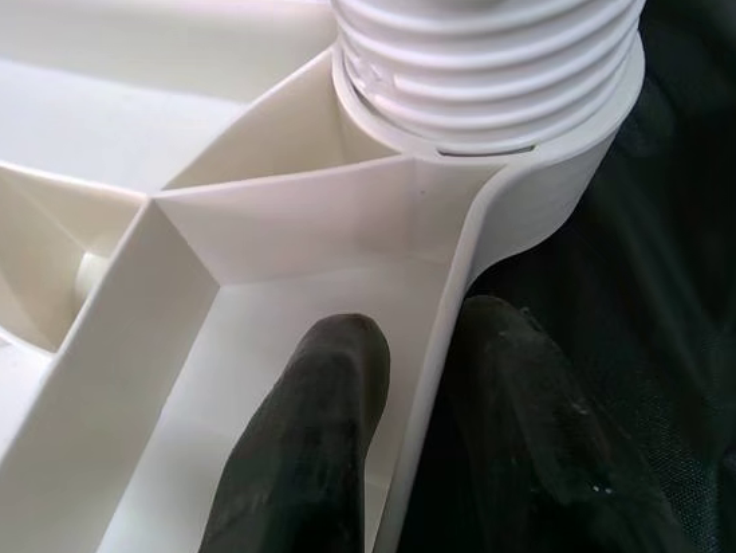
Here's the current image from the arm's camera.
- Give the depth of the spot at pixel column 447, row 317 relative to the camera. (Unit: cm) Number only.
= 7.7
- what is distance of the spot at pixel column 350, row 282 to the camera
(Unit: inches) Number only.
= 5.2
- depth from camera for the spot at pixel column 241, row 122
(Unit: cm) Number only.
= 12.6
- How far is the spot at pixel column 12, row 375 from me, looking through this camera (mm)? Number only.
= 137
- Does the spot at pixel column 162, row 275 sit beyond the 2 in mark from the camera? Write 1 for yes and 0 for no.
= 1
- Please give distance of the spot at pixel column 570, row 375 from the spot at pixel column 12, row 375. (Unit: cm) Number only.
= 13.5
